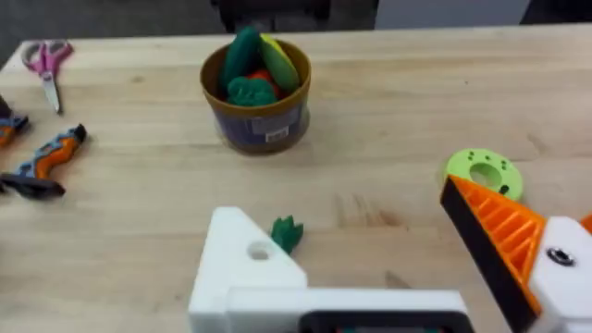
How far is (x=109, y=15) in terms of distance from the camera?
224.6 centimetres

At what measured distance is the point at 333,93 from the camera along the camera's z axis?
0.538 m

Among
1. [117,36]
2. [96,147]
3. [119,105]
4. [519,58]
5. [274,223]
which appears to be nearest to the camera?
[274,223]

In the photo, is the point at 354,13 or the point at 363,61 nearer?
the point at 363,61

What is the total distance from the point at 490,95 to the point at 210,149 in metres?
0.438

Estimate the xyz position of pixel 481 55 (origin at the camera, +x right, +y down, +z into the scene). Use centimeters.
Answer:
(33.0, -20.1, 59.0)

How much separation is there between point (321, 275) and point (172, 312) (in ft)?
0.527

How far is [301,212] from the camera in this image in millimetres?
413

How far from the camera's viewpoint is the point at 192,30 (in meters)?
2.113

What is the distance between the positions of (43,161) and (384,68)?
523 millimetres

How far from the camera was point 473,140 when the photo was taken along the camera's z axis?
0.473 metres

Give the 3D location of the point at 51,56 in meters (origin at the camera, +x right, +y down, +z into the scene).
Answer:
(-0.426, -0.199, 0.592)

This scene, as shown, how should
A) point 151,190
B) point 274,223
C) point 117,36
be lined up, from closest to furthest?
point 274,223 → point 151,190 → point 117,36

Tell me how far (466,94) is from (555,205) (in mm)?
207

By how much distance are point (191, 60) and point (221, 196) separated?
0.976ft

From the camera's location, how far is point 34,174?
0.422 meters

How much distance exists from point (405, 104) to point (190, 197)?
34.6cm

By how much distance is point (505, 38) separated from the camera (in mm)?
619

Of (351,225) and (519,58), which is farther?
(519,58)

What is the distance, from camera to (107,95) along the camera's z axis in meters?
0.544

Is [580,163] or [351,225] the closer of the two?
[351,225]

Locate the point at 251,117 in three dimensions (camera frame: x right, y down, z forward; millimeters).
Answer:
(-49, -61, 392)

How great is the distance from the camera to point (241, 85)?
1.335 feet
